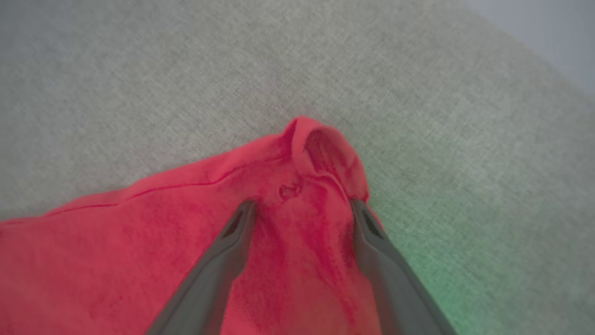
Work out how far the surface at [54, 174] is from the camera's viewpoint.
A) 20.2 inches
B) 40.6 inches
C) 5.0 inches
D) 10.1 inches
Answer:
C
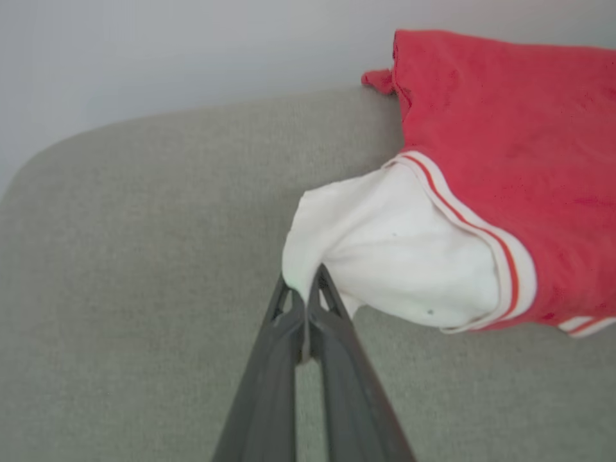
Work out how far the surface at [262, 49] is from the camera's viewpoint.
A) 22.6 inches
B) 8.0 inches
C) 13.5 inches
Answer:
C
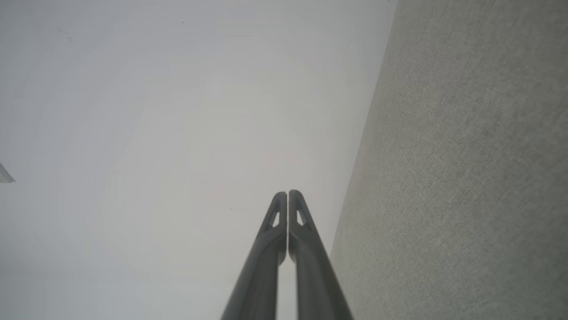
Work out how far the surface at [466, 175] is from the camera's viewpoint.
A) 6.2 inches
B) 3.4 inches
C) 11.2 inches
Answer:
A
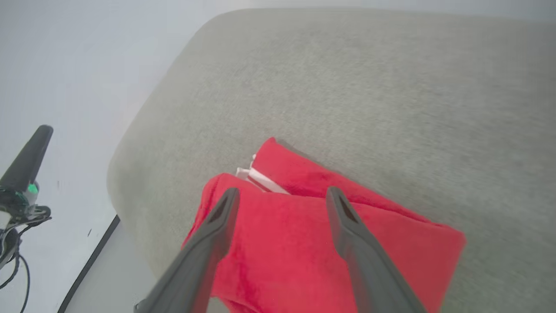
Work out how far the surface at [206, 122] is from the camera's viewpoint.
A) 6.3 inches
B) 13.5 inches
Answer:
B
